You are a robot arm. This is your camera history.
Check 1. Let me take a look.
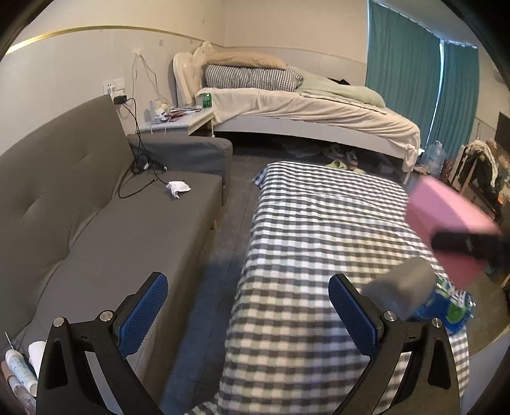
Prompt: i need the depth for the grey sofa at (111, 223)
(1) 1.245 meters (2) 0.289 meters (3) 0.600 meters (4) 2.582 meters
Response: (3)

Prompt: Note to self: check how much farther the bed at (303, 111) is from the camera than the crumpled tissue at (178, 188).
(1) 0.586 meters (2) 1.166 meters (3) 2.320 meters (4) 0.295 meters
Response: (1)

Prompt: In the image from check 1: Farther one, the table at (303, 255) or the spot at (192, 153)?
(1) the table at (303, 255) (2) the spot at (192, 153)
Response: (2)

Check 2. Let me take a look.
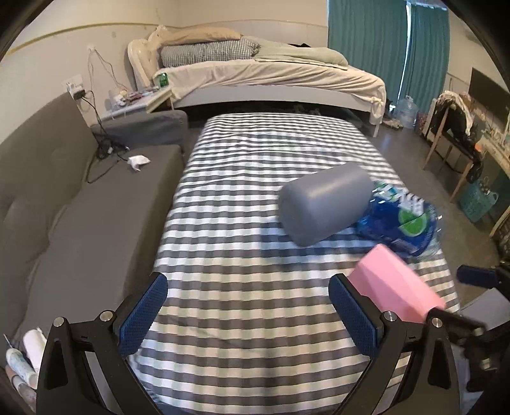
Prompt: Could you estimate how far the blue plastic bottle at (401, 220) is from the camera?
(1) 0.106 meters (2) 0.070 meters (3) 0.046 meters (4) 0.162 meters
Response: (4)

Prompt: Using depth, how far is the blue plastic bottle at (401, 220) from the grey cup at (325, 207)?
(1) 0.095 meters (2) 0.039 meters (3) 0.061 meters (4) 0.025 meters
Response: (1)

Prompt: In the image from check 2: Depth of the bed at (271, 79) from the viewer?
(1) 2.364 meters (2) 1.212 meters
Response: (2)

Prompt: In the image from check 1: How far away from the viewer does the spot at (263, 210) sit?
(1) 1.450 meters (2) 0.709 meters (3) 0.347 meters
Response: (3)

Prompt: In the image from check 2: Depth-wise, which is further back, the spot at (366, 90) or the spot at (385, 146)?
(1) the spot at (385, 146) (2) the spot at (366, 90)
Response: (1)

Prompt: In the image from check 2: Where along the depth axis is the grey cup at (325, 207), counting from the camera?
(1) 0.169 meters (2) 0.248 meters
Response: (1)

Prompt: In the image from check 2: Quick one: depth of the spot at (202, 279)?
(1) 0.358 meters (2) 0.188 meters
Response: (2)

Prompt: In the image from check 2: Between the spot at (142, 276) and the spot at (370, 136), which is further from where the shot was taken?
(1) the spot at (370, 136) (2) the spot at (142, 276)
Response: (1)

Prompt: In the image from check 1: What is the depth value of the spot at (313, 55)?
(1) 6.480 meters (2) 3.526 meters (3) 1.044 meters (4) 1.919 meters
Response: (4)

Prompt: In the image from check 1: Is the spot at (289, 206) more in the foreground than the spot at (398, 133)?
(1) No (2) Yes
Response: (2)

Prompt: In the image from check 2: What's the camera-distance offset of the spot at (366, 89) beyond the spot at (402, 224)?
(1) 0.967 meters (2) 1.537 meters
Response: (1)

